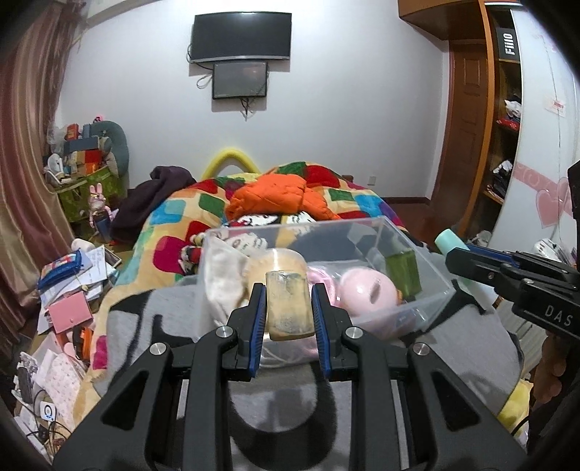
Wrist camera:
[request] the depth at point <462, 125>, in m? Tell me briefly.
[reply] About 1.50 m from the camera.
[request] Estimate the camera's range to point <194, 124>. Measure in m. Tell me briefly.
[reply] I'd estimate 1.41 m.
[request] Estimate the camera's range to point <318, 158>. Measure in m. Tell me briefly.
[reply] Around 1.81 m.
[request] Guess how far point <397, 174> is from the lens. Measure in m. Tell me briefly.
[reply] Estimated at 2.06 m.
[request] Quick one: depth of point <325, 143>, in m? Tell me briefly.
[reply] About 1.74 m.
